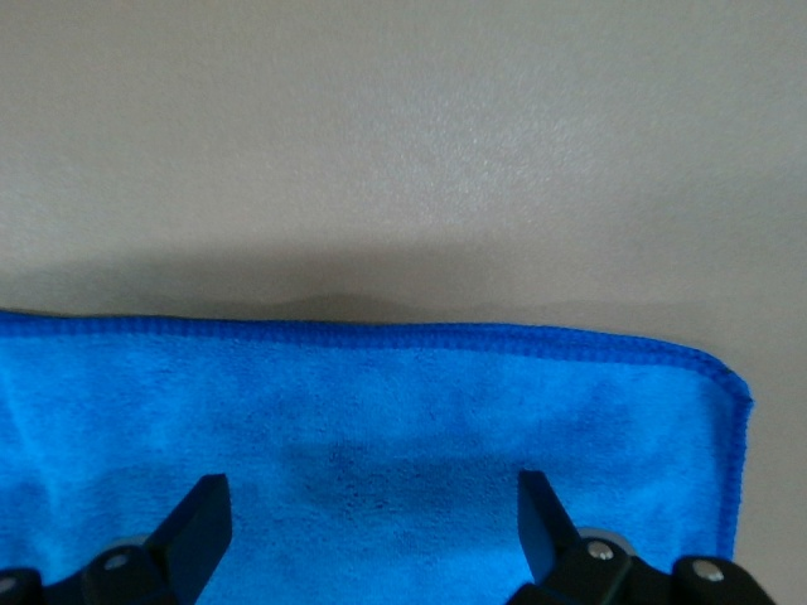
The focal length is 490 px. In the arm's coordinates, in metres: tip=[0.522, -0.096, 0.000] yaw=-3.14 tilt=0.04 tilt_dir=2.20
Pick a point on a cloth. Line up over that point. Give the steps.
Cloth: pixel (380, 468)
Where the gripper would land: (374, 477)
Offset right in the picture ≈ 0.002 m
Offset up in the picture ≈ 0.003 m
Picture right, in the arm's axes = (cos(yaw), sin(yaw)) = (cos(-3.14), sin(-3.14)) = (-1.000, -0.002)
Picture up, in the arm's axes = (-sin(yaw), cos(yaw)) = (0.002, -1.000)
Move = offset right × picture right + offset up × picture up = 0.002 × (-1.000, -0.002) + 0.003 × (0.002, -1.000) = (-0.002, -0.003) m
New position = tip + move = (0.522, -0.096) + (-0.002, -0.003) = (0.520, -0.099) m
Length of the move = √((-0.002)² + (-0.003)²) = 0.004 m
Lined up already (within 0.02 m)? 0.004 < 0.02, so yes
